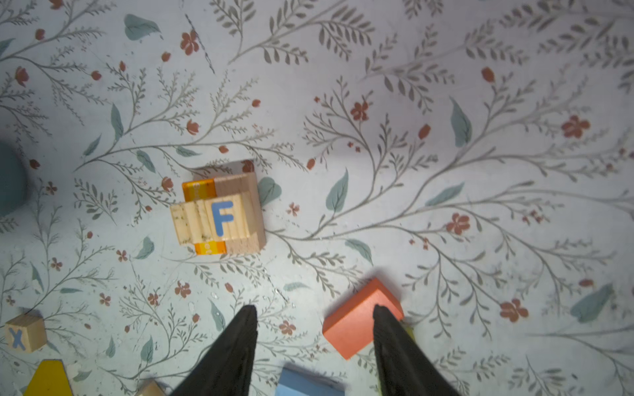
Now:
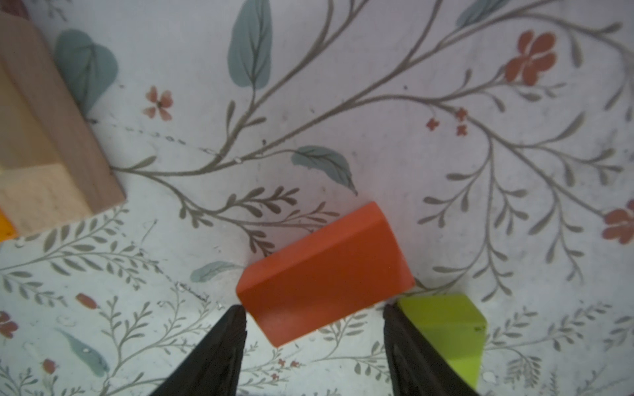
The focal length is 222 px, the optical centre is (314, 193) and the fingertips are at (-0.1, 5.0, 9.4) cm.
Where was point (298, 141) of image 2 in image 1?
[349, 236]
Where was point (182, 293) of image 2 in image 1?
[276, 294]
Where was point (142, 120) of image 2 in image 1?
[284, 213]
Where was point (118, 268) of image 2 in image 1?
[250, 274]
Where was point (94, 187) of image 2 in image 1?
[261, 239]
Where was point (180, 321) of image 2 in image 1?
[270, 309]
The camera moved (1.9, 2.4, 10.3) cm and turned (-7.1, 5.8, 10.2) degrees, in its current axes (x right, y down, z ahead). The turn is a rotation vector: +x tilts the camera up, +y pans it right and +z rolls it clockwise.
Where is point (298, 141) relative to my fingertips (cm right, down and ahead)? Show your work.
Same point in image 1: (349, 236)
Lens distortion: small, but non-square pixels can throw off triangulation
Depth ≈ 8.1 cm
Right of the camera = (x - centre x) * depth / focal length = (298 - 314) * 8.1 / 222 = -0.6 cm
Down from the camera = (y - centre y) * depth / focal length = (141 - 193) * 8.1 / 222 = -1.9 cm
Offset = (right, down, depth) - fingertips = (-0.6, -1.9, 8.1) - (-0.1, 5.0, 9.4) = (-0.5, -6.9, -1.3) cm
Between the fingers? no
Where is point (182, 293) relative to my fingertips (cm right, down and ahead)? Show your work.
Same point in image 1: (276, 294)
Lens distortion: small
Without the rotation = (276, 294) rotated by (7.1, -5.8, -10.2) degrees = (271, 271)
Parallax in x = 271 - 182 = 89 px
Pixels from centre = 271 - 314 = -43 px
Depth = (focal length * move right - pixels from centre * move ahead) / parallax = (222 * 1.9 - (-43) * 10.3) / 89 = (421.8 - (-442.9)) / 89 = 864.7 / 89 = 9.7 cm
Right of the camera ≈ -5.8 cm
Down from the camera ≈ 4.1 cm
Offset = (right, down, depth) - fingertips = (-5.8, 4.1, 9.7) - (-0.1, 5.0, 9.4) = (-5.7, -0.9, 0.3) cm
Between the fingers? no
